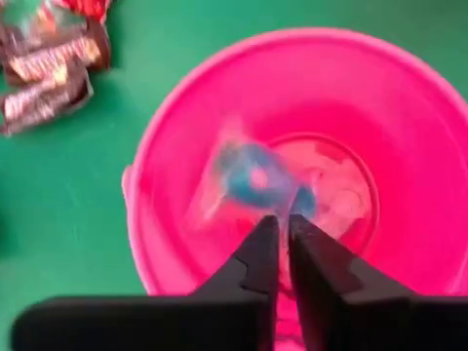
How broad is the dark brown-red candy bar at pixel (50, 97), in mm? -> I'd say 33 millimeters.
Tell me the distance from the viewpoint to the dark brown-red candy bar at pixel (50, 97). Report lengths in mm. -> I'd say 252 millimeters.
